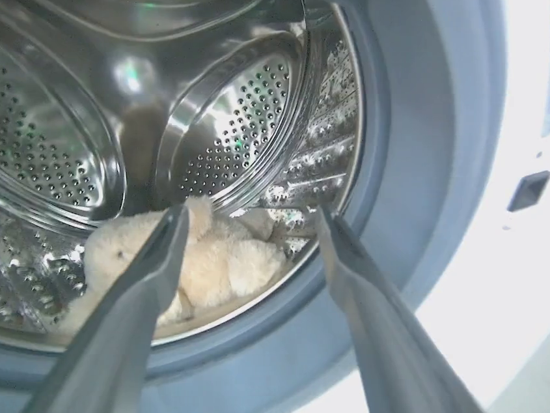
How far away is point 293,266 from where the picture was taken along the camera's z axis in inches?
10.93

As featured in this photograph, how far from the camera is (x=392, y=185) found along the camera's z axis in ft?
0.648

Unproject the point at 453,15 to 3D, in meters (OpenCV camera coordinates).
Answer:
(0.064, -0.068, 0.111)

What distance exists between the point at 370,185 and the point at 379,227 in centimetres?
2.9

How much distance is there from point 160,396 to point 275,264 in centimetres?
13.4

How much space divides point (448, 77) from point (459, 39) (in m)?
0.017

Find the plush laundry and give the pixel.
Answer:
(213, 262)

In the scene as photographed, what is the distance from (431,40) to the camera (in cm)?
12.4

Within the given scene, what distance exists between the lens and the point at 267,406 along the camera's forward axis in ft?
0.713

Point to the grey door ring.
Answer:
[402, 165]

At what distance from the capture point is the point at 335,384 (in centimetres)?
22.9

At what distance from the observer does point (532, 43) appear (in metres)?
0.126

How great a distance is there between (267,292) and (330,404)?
0.096 m

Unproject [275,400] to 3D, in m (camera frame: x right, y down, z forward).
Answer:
(0.000, 0.131, 0.217)

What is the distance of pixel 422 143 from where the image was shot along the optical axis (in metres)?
0.166

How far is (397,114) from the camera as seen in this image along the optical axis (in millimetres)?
172
